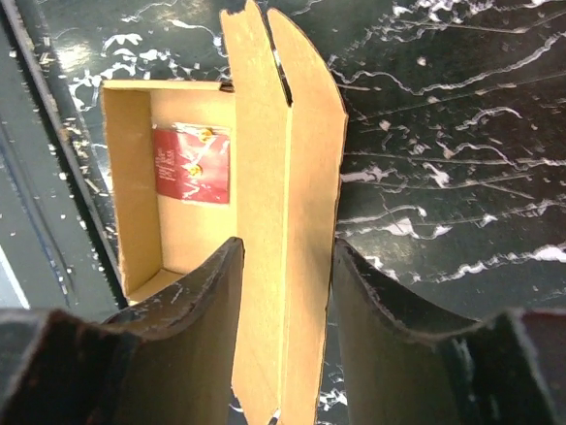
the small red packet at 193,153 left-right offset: 0.081 m left
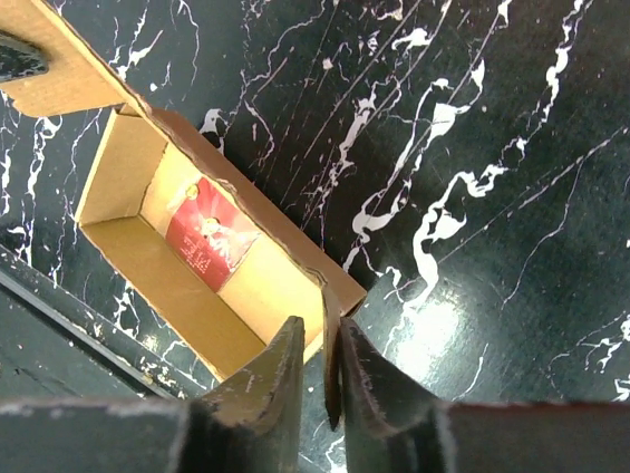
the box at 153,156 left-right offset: 0.119 m left
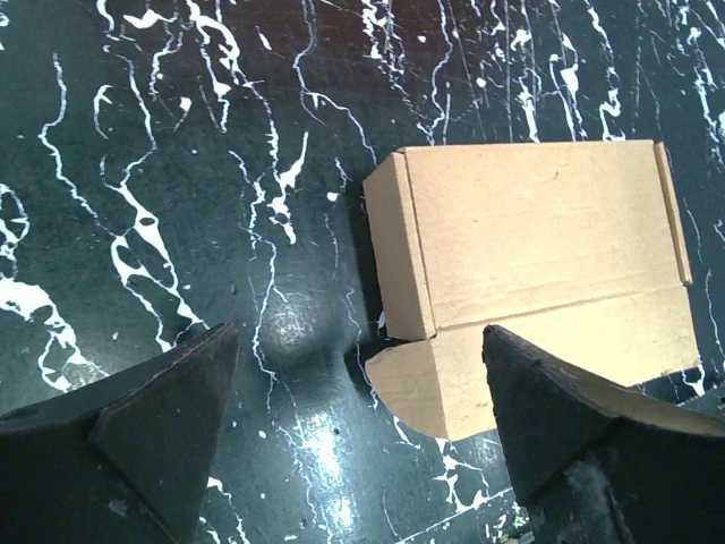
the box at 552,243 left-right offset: 0.102 m right
